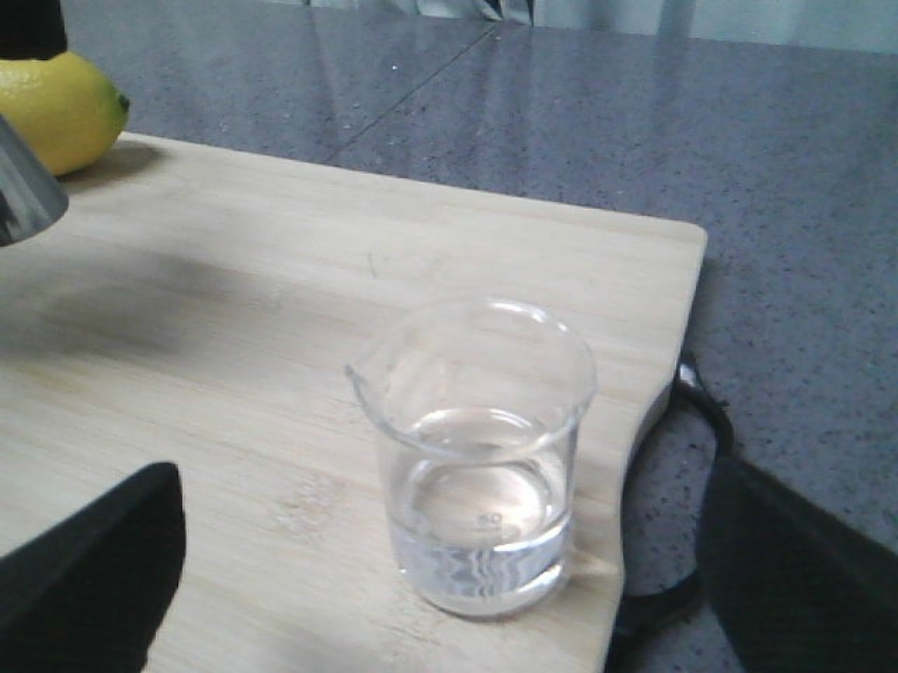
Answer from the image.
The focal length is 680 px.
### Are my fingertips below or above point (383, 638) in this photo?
above

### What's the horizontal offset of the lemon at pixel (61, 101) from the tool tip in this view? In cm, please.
left: 17.7

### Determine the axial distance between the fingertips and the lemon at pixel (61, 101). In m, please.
0.235

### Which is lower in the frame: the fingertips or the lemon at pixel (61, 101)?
the fingertips

